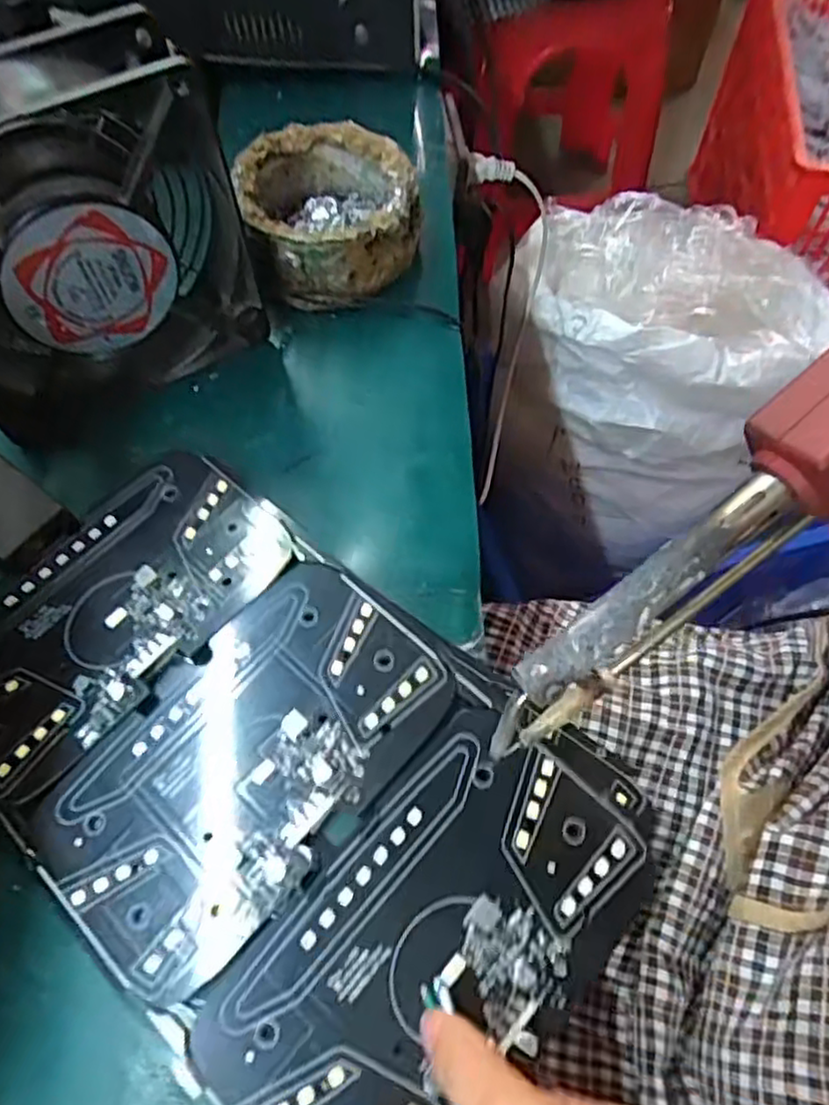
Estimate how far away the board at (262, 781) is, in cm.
22.6
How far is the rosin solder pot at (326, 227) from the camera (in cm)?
33.0
